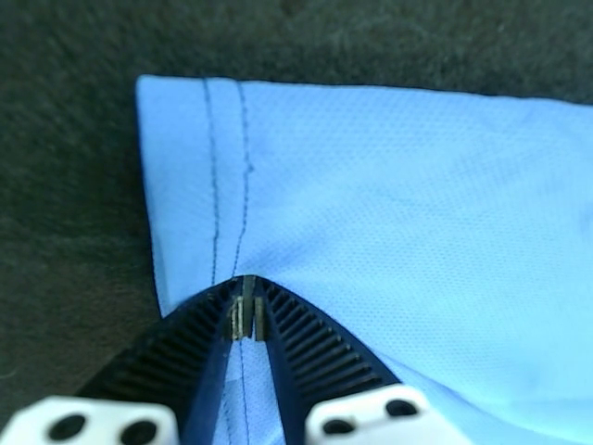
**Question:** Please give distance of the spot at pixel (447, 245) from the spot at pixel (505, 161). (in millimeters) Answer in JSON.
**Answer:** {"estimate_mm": 29}

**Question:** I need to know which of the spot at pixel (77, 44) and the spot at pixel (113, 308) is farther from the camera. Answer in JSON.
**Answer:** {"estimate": "spot at pixel (113, 308)"}

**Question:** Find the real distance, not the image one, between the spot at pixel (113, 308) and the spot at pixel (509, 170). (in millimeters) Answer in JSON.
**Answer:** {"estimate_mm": 129}

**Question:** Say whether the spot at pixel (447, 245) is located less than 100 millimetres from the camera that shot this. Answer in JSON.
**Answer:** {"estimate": false}

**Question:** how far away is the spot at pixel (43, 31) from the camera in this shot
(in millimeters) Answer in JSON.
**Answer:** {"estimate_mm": 93}

